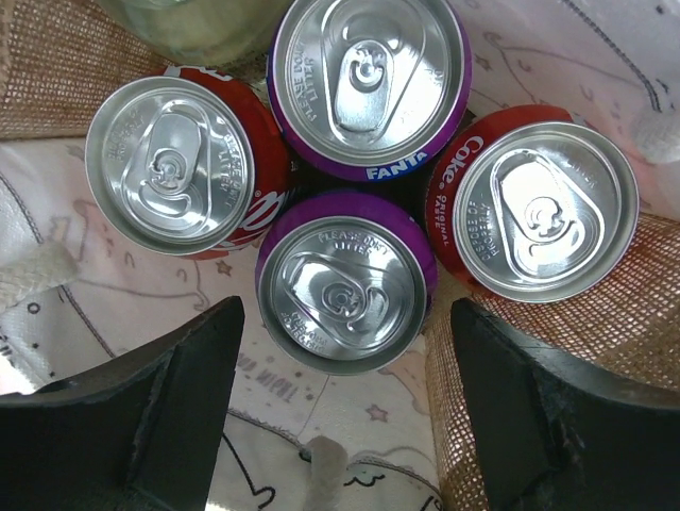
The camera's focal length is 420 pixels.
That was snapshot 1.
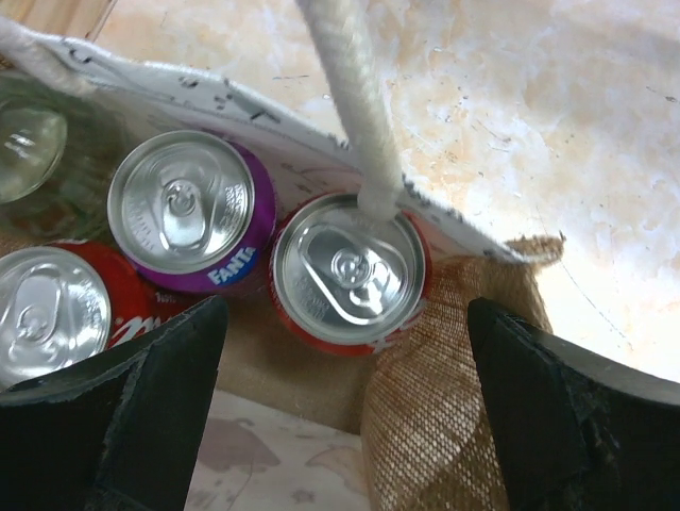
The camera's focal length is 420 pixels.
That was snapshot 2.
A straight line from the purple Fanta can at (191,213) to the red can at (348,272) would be 62 mm long.
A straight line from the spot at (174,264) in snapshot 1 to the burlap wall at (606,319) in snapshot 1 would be 146 mm long.
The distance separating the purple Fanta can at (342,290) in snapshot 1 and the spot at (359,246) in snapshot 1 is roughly 15 mm.
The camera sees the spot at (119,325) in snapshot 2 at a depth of 149 mm.
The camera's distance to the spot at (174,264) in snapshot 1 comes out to 155 mm.
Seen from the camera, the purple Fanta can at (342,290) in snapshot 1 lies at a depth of 133 mm.
